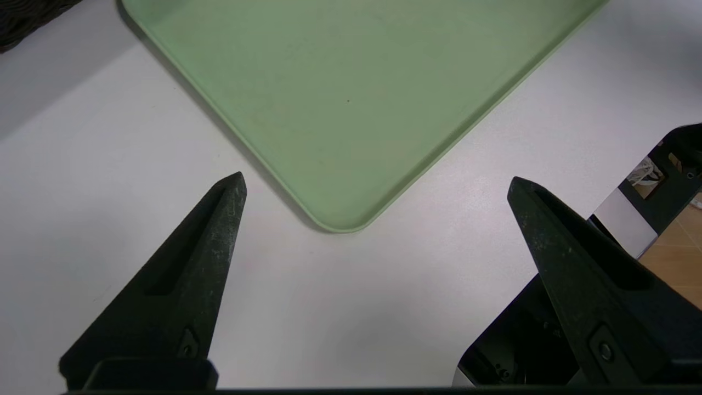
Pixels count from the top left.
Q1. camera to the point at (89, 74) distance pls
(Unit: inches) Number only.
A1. 10.5

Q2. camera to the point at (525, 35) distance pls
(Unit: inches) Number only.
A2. 12.9

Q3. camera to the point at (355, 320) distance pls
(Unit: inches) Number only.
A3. 11.3

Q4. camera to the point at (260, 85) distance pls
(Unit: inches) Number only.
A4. 11.2

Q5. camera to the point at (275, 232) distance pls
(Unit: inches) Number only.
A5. 11.1

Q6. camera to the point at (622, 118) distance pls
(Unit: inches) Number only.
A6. 13.5

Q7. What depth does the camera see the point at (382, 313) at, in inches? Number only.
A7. 11.5

